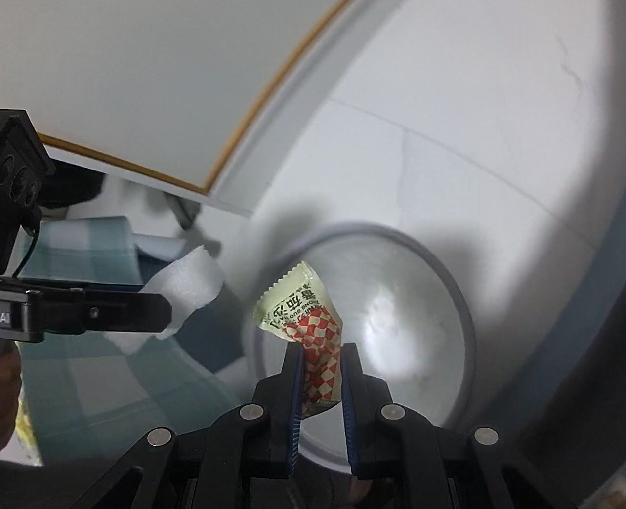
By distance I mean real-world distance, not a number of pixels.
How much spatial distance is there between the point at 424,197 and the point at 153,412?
1.482 ft

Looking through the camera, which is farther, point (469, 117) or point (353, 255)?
point (469, 117)

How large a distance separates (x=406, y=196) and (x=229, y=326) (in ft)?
1.392

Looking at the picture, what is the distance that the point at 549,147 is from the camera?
0.329 metres

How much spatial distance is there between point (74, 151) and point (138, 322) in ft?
1.198

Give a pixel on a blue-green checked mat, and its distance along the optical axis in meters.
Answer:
(82,365), 0.251 meters

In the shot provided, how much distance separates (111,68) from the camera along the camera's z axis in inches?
11.48

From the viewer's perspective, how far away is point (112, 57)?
281mm

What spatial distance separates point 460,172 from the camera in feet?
1.326

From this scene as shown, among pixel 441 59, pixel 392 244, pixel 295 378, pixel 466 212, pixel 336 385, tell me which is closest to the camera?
pixel 295 378

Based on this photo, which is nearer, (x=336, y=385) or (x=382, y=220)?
(x=336, y=385)

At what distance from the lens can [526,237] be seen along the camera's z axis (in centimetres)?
33.7

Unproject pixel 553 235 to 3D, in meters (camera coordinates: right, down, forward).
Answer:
(0.322, -0.032, 0.315)

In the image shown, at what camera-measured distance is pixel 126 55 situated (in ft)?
0.961

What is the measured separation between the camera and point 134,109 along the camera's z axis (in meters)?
0.355

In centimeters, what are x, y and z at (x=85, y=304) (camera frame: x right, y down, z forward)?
(-10.2, 2.0, 10.7)

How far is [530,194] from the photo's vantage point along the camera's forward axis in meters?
0.341

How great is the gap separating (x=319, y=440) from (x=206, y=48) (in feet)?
1.727
